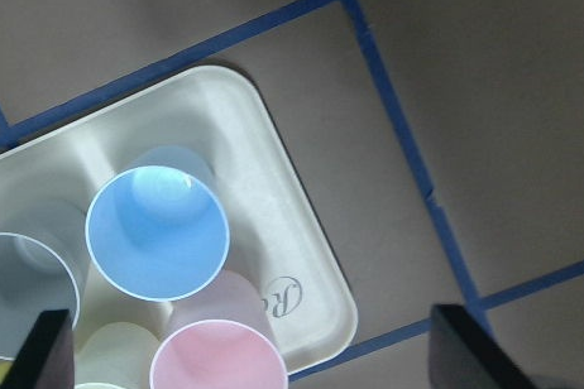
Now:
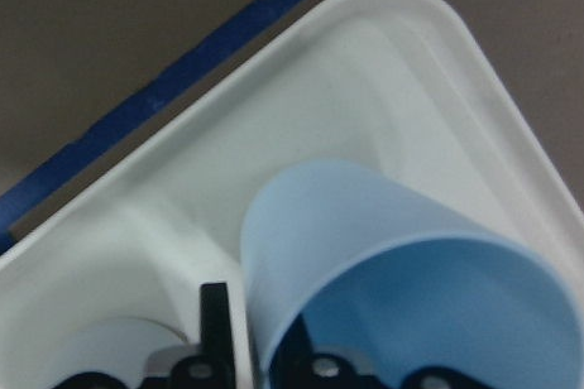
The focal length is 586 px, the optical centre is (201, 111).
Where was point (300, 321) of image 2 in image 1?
on the gripper
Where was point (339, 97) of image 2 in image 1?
[194, 118]
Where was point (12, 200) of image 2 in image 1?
[23, 126]
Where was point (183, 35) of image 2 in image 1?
[124, 68]
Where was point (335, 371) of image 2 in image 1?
on the gripper
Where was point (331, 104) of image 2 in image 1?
[190, 120]
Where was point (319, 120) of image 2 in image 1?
[182, 127]
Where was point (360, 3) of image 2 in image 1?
[212, 73]
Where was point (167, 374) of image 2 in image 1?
on the gripper
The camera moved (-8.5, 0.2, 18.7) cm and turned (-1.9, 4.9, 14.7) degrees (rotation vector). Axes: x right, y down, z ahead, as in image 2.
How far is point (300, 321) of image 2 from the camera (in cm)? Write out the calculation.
Same point in image 1: it moves with the camera, so can't triangulate
Estimated depth ≈ 13.6 cm
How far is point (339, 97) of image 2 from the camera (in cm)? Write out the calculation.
Same point in image 1: (194, 118)
Lens distortion: small
Corrected for the turn = (194, 118) rotated by (1.9, -4.9, -14.7) degrees = (144, 107)
Shift in x = 144 − 339 = -195 px
Pixels from centre = 144 − 201 = -57 px
Depth = (focal length × move right − pixels from centre × move ahead) / shift = (586 × (-8.5) − (-57) × 18.7) / (-195) = (-4981 − (-1065.9)) / (-195) = -3915.1 / (-195) = 20.1 cm
